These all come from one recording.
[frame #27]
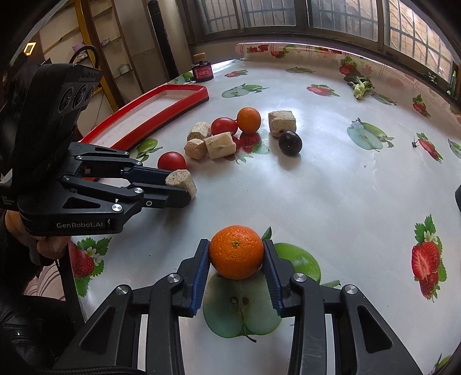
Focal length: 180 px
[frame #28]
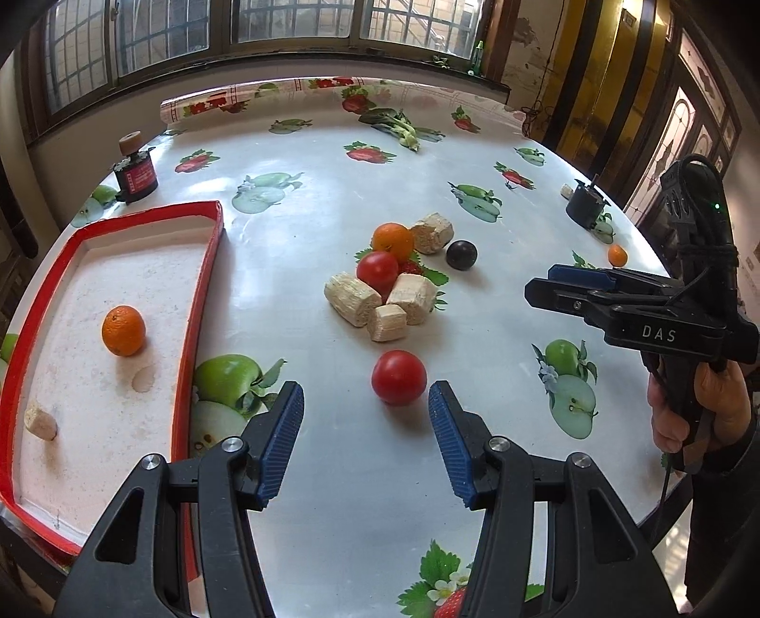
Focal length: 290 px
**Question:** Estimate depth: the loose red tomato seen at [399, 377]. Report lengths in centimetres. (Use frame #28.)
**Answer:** Approx. 16.1 centimeters.

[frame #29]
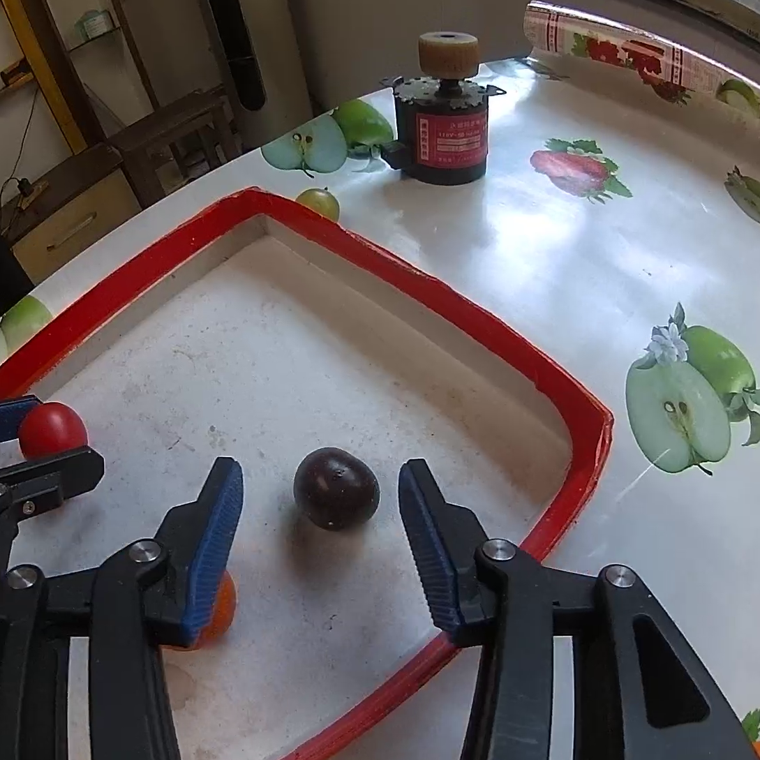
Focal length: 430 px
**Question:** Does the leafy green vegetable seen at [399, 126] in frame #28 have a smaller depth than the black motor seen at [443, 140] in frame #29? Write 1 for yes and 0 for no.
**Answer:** 0

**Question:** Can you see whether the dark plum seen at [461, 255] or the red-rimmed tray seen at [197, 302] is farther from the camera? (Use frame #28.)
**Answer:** The dark plum.

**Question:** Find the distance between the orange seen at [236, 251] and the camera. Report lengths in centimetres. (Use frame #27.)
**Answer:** Approx. 10.1 centimeters.

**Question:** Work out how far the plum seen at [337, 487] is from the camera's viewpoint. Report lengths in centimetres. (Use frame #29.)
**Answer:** Approx. 12.2 centimeters.

